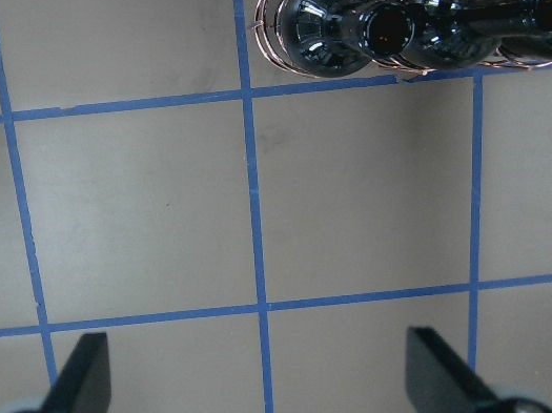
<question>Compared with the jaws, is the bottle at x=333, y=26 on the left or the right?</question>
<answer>Right</answer>
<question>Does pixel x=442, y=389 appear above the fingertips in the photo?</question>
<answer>No</answer>
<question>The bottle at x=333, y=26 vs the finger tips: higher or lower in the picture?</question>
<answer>Higher</answer>
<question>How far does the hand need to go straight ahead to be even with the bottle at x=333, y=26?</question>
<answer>15.8 cm</answer>
